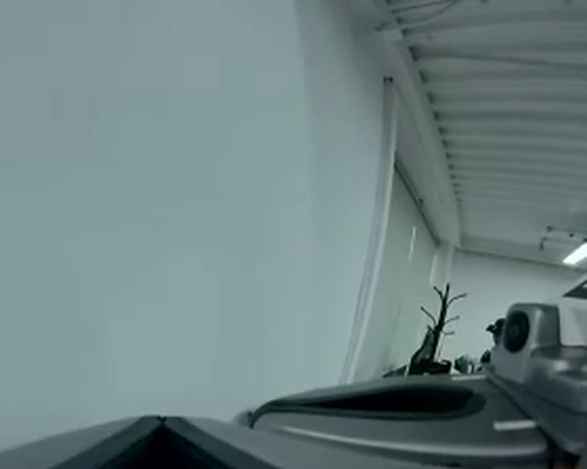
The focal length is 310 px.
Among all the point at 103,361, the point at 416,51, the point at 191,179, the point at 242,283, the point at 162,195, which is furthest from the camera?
the point at 416,51

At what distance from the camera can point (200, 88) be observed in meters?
0.655

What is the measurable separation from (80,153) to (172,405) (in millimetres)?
596

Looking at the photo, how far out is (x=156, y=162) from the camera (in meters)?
0.566

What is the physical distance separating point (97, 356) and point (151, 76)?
563mm

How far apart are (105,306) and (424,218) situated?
3693 millimetres

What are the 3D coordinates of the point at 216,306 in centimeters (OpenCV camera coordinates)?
(-17.8, 17.7, 74.4)

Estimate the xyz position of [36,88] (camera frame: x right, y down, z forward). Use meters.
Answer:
(-0.370, -0.246, 0.356)

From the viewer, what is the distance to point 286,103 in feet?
3.116

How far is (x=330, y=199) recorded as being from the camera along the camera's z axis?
4.052ft

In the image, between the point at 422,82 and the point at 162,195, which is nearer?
the point at 162,195

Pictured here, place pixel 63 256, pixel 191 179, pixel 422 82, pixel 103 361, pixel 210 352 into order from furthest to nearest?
pixel 422 82 → pixel 210 352 → pixel 191 179 → pixel 103 361 → pixel 63 256

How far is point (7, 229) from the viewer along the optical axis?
33.1 cm

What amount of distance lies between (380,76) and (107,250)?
1.787 m

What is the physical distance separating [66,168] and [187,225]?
0.287 metres

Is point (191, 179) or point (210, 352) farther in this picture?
point (210, 352)

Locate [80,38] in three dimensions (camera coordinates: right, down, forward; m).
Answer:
(-0.326, -0.354, 0.411)

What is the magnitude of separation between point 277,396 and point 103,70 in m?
1.100

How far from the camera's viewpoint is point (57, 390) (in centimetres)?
40.1

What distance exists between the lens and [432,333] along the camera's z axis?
261.5cm

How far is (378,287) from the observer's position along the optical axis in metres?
2.414

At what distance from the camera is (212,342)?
744 millimetres
